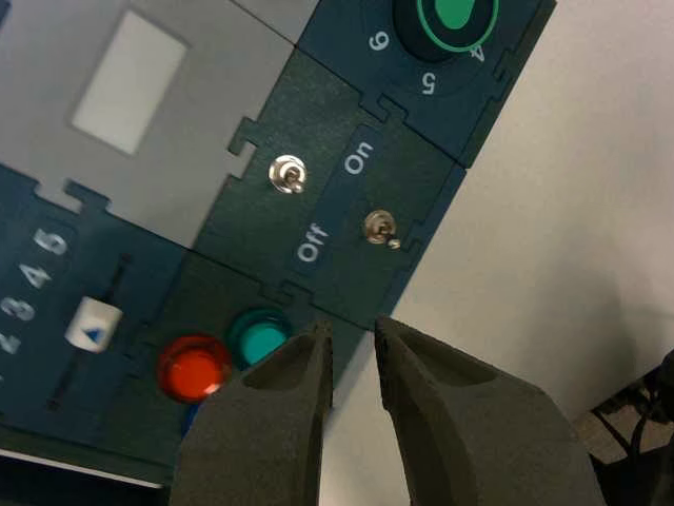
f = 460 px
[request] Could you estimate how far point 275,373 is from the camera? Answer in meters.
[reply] Roughly 0.095 m from the viewpoint.
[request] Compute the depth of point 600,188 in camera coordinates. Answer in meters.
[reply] Approximately 0.398 m.
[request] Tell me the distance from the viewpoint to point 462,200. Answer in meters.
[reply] About 0.347 m.
